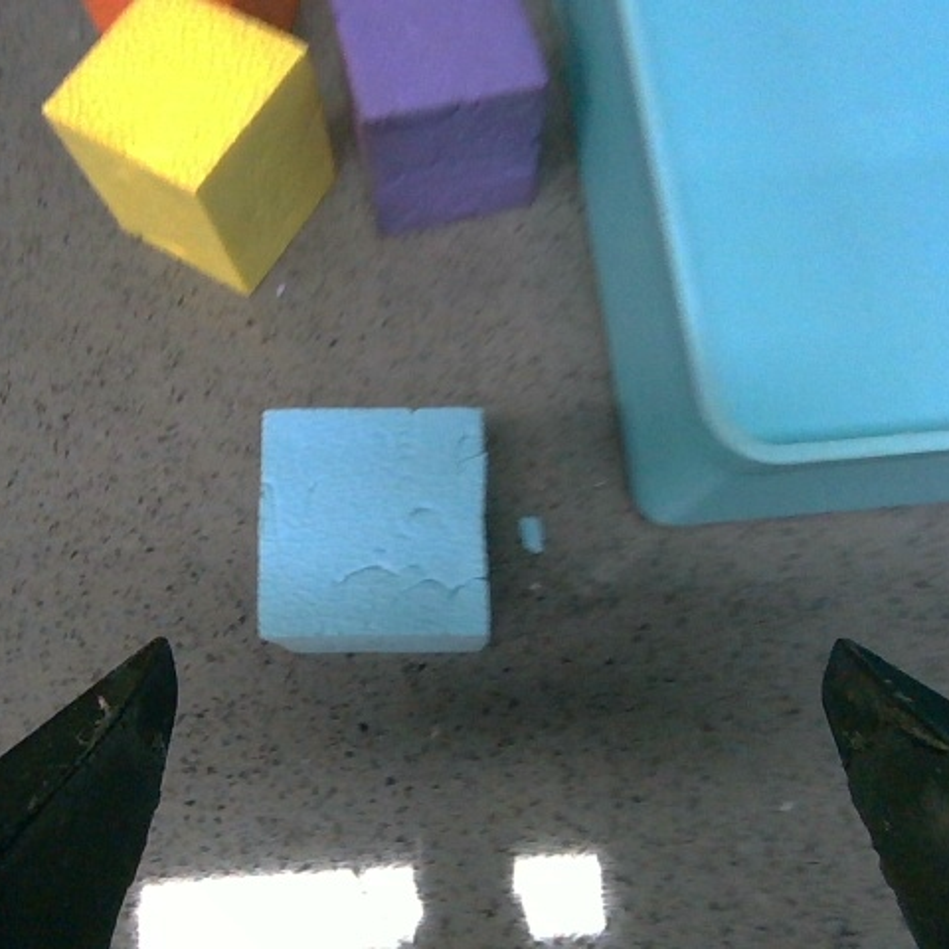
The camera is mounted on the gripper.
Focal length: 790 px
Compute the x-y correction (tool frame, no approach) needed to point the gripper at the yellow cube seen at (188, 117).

0.077 m to the left, 0.048 m up

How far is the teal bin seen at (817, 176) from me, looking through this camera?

0.289 m

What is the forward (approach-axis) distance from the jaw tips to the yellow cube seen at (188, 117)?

0.178 m

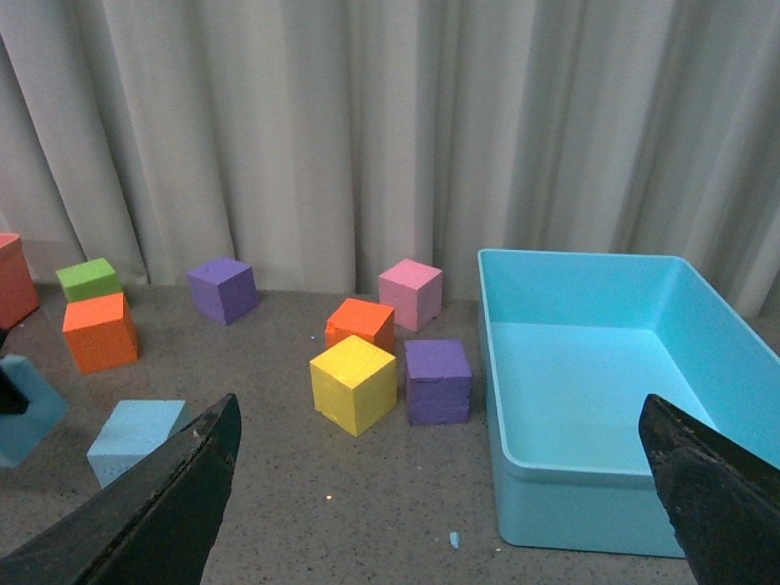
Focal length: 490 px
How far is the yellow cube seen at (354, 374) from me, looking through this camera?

0.446 m

